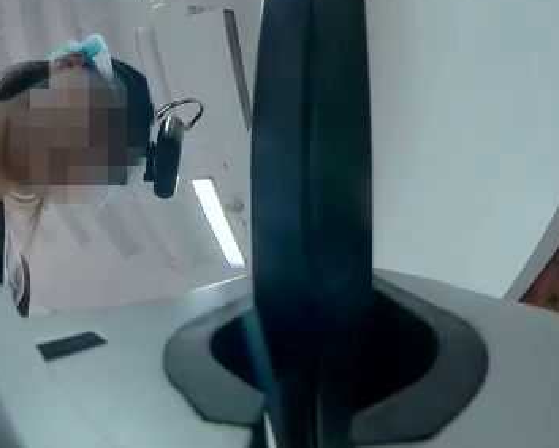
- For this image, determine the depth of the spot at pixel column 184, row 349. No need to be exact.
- ~6 cm
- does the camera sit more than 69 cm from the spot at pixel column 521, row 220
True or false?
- false
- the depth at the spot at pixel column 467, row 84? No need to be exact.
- ~35 cm
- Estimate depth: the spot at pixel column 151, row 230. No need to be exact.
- ~340 cm
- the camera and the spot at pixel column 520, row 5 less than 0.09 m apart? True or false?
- false
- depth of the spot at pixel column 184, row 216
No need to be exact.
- ~312 cm
